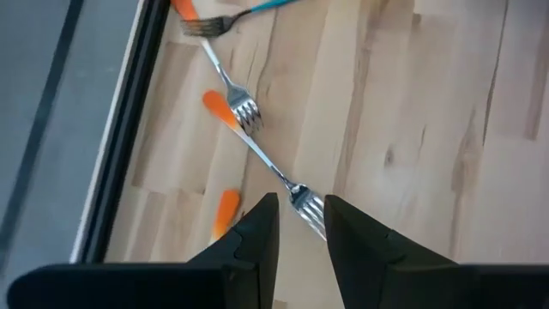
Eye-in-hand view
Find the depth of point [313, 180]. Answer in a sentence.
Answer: I'd estimate 29 cm.
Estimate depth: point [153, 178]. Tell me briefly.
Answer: Maybe 31 cm.
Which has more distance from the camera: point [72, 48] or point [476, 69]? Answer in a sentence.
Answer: That would be point [72, 48].
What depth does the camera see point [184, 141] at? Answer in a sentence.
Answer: I'd estimate 31 cm.
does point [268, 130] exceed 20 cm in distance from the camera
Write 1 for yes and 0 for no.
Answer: 1
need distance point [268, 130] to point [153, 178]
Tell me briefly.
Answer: Roughly 14 cm.
